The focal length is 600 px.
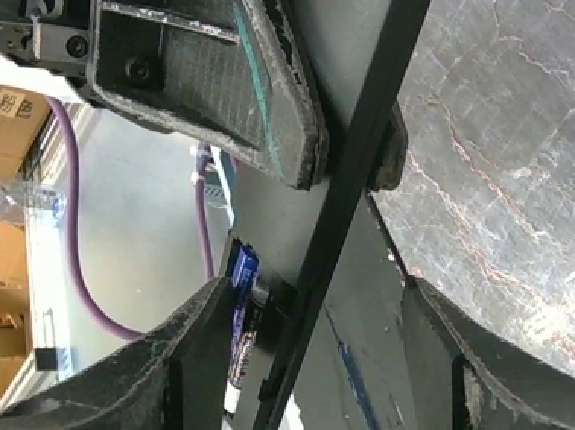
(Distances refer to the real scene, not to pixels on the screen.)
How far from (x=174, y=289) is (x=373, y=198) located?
0.801 ft

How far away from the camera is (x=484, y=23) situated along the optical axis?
31.0 centimetres

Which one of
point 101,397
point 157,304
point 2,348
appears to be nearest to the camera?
point 101,397

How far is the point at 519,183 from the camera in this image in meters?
0.281

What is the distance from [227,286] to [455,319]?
0.054m

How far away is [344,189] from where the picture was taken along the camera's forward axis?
0.116m

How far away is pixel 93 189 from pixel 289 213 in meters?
0.641

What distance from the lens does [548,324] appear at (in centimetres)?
26.0

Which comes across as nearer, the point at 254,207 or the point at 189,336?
the point at 189,336

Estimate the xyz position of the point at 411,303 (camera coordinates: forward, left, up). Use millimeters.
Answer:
(127, -27, -19)

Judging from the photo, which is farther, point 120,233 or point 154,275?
point 120,233

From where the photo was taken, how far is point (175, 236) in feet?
1.784

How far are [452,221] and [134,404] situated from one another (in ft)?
0.844

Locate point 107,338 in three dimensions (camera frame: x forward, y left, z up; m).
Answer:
(0.633, 0.188, -0.129)

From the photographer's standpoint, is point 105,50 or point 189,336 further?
point 105,50

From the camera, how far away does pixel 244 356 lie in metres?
0.147

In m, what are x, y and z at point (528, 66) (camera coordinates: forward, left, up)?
(0.285, -0.119, 0.073)

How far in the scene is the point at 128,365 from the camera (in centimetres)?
9.2

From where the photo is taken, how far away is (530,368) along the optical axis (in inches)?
3.39

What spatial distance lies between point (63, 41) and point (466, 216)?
212 mm

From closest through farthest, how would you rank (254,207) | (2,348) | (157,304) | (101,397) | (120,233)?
1. (101,397)
2. (254,207)
3. (157,304)
4. (120,233)
5. (2,348)

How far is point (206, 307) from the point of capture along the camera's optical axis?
12.0cm

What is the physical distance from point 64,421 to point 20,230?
2.694m
